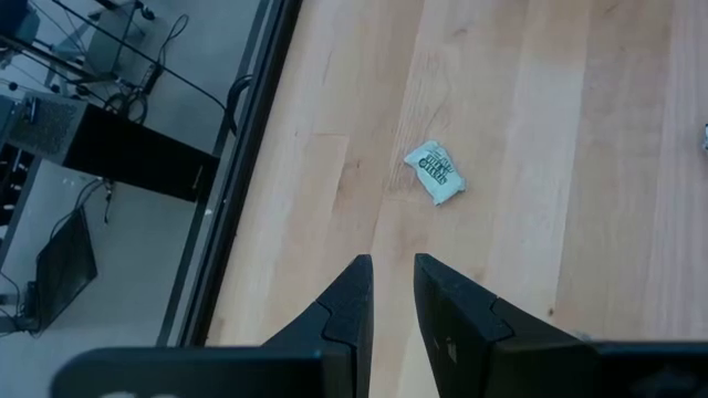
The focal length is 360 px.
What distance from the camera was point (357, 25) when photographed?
0.38 metres

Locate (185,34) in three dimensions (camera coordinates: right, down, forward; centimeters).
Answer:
(-109.8, -107.6, 226.8)

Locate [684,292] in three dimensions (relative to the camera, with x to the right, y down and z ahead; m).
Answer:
(0.190, 0.052, 0.206)

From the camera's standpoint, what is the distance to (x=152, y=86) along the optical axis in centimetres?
229.3

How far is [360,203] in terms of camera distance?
1.050 ft

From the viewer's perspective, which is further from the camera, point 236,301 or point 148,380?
point 236,301

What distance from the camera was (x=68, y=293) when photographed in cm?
213.5

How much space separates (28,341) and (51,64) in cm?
185.2

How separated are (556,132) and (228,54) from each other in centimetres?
210.2

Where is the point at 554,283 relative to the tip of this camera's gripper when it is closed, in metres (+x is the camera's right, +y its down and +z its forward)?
(0.121, 0.034, 0.127)

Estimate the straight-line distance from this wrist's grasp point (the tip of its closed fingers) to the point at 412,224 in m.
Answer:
0.19

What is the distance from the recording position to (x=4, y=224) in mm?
2212

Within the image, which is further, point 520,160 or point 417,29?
point 417,29

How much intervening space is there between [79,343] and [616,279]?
256.5 cm

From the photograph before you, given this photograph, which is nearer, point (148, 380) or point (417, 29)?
point (148, 380)

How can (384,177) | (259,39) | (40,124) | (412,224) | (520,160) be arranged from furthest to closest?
(259,39)
(40,124)
(384,177)
(412,224)
(520,160)

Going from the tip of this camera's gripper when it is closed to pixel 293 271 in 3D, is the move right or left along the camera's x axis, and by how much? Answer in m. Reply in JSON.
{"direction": "left", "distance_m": 0.069}

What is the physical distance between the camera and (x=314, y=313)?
0.227 feet

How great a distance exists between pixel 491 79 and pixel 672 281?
0.611 feet

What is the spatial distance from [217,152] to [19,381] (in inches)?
75.01

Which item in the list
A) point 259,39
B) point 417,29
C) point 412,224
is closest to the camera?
point 412,224

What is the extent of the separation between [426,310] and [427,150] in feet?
0.73

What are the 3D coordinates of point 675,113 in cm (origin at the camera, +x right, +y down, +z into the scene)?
(20.6, -5.8, 22.9)

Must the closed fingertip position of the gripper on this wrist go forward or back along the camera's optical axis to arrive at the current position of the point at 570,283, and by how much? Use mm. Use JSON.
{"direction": "forward", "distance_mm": 122}

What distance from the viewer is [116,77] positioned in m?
2.40

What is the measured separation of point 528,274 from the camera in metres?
0.24

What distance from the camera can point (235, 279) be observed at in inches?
14.37
